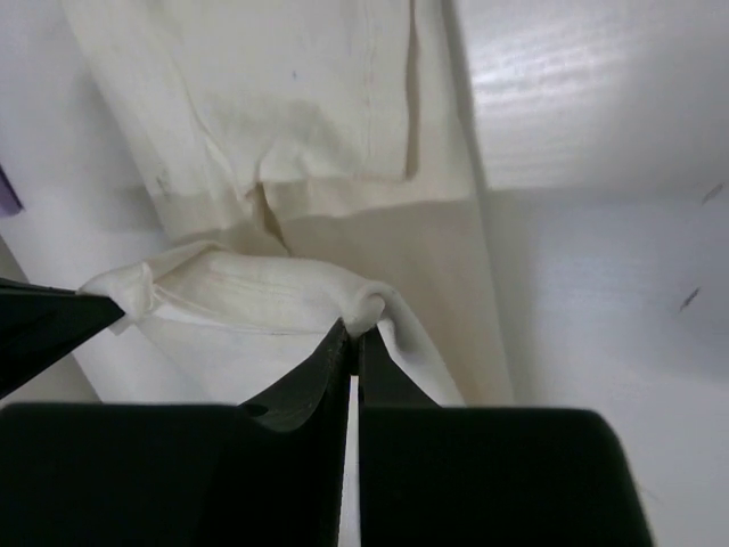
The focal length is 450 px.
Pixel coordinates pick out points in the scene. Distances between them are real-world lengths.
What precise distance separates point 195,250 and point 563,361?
7.42 inches

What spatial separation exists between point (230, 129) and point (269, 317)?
0.103m

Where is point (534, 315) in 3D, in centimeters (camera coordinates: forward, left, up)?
(18.3, -6.6, -1.8)

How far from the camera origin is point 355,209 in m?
0.212

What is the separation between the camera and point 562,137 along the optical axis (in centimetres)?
14.7

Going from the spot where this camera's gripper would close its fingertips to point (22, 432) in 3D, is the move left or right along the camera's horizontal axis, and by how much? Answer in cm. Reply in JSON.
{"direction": "left", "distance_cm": 2.0}

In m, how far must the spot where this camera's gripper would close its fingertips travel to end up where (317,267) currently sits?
0.061

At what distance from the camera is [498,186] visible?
0.167 m

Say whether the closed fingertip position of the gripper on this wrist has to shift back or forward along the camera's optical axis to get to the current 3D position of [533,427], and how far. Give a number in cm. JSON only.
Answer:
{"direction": "back", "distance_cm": 11.6}

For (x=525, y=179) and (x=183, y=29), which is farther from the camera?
(x=183, y=29)

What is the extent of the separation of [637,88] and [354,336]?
11.0 cm

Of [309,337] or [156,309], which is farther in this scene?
[156,309]

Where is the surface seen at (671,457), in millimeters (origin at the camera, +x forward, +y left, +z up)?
(177, -119, -75)

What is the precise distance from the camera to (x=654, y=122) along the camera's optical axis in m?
0.131

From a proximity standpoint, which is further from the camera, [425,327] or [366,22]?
[425,327]

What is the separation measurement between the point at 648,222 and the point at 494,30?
0.080 m

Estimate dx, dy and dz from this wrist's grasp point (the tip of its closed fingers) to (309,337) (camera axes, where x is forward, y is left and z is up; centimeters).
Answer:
(6.5, 2.5, -1.3)

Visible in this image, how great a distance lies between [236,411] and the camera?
0.119 feet

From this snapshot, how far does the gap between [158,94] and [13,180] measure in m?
0.327

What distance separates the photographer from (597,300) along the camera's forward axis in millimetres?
165

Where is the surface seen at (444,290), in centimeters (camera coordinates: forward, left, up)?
(20.4, -3.2, -0.9)

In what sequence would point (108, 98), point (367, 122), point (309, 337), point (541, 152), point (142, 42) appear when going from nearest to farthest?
1. point (541, 152)
2. point (367, 122)
3. point (309, 337)
4. point (142, 42)
5. point (108, 98)

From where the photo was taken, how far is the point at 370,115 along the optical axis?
0.184 meters

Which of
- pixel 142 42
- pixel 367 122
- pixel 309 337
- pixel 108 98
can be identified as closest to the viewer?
pixel 367 122

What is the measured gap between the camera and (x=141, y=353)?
479mm

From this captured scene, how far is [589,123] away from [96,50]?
289mm

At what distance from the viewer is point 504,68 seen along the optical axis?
0.148 metres
